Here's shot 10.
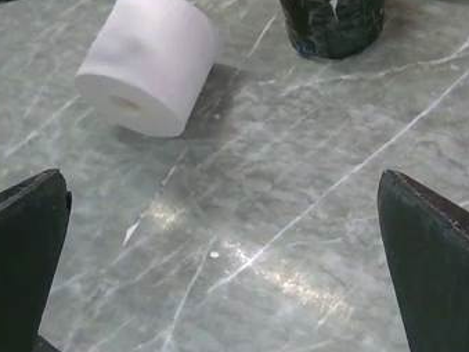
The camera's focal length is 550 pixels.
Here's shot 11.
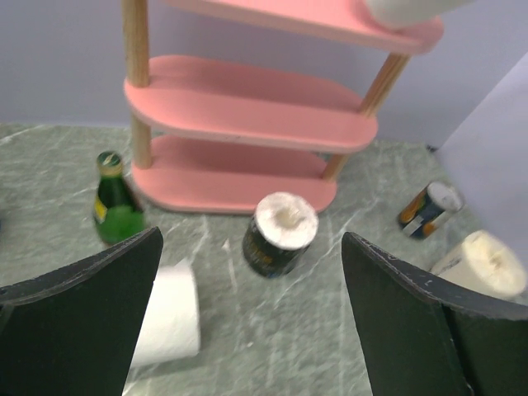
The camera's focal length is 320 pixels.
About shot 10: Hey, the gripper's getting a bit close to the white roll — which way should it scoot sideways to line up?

left

